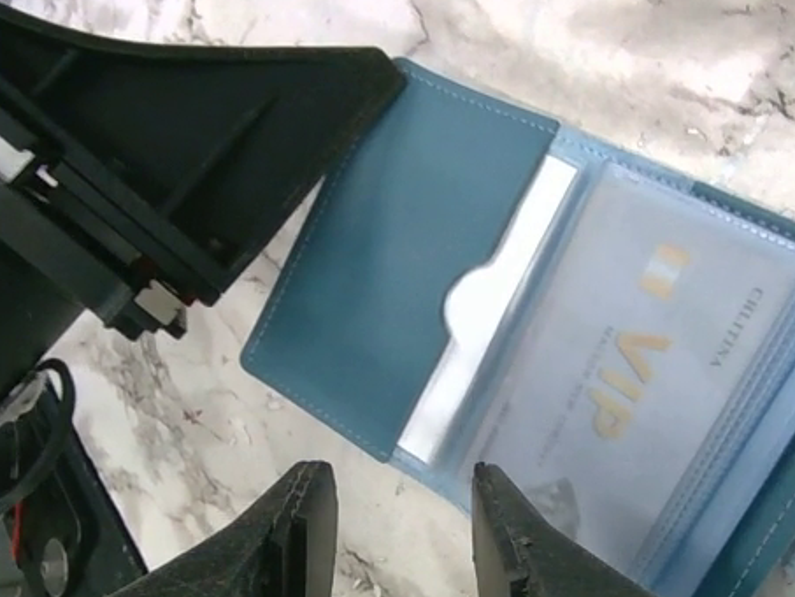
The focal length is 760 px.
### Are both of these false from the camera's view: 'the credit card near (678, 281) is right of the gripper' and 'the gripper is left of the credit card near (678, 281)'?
No

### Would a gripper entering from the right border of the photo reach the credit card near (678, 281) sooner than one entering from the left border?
Yes

